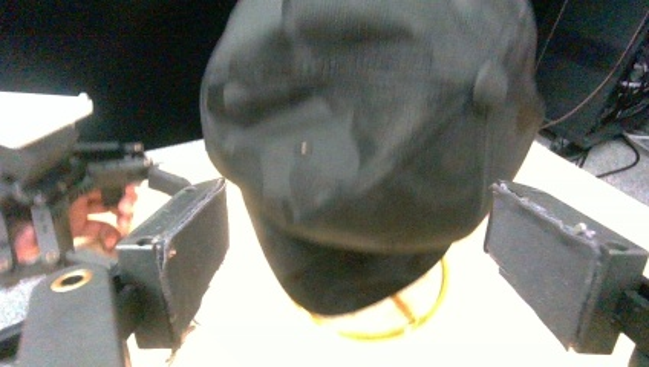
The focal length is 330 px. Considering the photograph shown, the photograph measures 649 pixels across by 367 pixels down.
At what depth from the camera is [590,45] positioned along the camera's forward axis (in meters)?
1.139

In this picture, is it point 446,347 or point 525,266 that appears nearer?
point 525,266

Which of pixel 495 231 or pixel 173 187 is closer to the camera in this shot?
pixel 495 231

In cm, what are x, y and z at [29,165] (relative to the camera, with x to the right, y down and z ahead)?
(-20.1, -1.2, 22.6)

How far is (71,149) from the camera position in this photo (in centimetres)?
26.6

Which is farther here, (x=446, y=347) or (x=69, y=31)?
(x=69, y=31)

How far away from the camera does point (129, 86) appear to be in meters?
0.991

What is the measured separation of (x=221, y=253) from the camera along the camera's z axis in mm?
92

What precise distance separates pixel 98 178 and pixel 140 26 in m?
0.831

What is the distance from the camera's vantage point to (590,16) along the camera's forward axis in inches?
43.13

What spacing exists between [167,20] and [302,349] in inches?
38.90

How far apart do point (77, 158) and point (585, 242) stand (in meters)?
0.334

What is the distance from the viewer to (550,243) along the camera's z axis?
0.231 feet

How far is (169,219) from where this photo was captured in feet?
0.237

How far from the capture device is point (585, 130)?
1312 mm

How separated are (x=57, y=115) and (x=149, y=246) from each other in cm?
24.1

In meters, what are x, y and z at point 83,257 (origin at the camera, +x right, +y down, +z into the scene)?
(-0.161, 0.050, 0.221)
